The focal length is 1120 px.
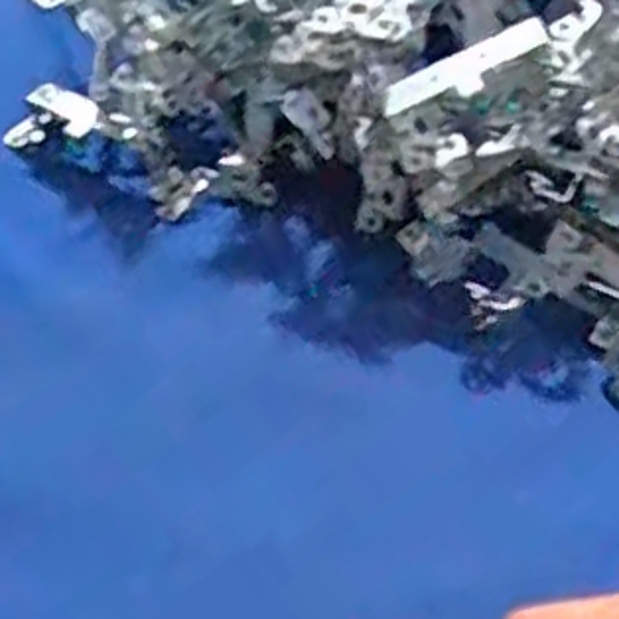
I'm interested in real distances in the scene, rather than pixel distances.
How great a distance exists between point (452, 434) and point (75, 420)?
0.15m

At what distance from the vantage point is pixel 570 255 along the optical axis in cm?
42.8

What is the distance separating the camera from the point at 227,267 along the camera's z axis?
19.48 inches

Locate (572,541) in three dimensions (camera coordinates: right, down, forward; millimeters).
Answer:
(100, 88, 420)

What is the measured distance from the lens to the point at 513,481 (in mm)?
430

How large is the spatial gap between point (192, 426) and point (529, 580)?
0.15 m

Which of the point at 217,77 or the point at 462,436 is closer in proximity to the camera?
the point at 462,436

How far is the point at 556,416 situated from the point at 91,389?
0.622 feet

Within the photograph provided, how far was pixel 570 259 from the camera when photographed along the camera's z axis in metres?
0.43

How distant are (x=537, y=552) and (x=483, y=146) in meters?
0.17

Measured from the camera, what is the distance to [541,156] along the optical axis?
44.9 cm

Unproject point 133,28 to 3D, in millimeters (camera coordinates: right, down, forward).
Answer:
(-78, -125, 512)

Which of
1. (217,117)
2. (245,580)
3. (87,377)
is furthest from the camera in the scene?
(217,117)

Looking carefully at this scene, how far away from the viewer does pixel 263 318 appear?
477mm

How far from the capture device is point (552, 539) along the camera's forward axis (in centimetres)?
42.1

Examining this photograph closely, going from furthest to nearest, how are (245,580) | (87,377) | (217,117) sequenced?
(217,117), (87,377), (245,580)

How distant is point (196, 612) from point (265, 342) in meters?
0.12

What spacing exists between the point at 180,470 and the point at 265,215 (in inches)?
4.96

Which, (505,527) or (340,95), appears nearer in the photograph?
(505,527)

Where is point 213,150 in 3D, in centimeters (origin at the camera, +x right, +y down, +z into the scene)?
(-4.3, -7.2, 52.1)

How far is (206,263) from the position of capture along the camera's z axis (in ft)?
1.63

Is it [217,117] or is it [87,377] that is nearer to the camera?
[87,377]

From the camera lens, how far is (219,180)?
518mm
